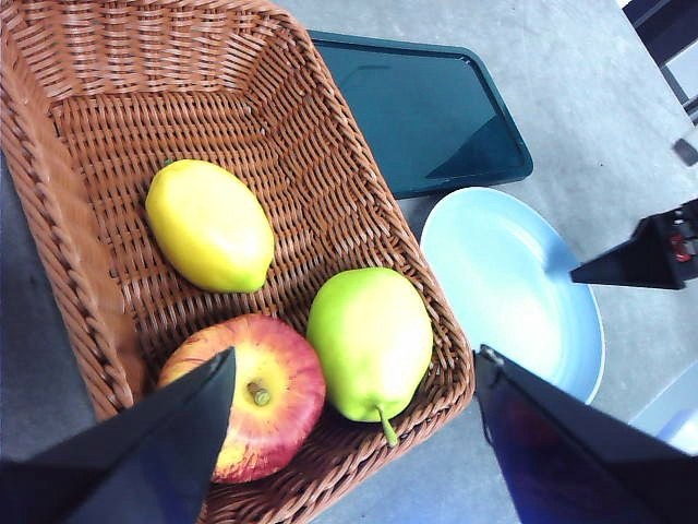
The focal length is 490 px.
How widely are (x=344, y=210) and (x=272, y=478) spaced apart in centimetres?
28.1

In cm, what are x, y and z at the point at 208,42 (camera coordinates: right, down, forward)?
(-9.7, -14.5, 32.6)

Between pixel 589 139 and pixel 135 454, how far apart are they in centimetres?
68.2

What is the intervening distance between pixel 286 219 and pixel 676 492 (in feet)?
0.980

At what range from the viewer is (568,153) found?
595 mm

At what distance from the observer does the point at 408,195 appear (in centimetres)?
41.9

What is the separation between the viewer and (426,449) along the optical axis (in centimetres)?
8.1

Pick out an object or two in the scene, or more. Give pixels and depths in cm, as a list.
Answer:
- red apple [256,392]: 21.3 cm
- green stemmed fruit [372,338]: 24.7 cm
- brown wicker basket [327,198]: 33.5 cm
- yellow lemon [211,224]: 25.2 cm

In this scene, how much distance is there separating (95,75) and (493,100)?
0.400 metres

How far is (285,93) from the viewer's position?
34.8 cm

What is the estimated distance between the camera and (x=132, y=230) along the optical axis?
280 mm

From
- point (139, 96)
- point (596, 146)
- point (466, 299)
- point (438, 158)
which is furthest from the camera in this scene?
point (596, 146)

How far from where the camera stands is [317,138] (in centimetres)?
33.6

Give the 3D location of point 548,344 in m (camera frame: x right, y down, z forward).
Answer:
(0.167, 0.072, 0.436)

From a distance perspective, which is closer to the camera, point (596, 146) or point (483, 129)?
point (483, 129)

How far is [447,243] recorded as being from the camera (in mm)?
423

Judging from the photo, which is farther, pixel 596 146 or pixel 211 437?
pixel 596 146

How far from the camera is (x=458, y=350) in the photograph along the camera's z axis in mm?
298
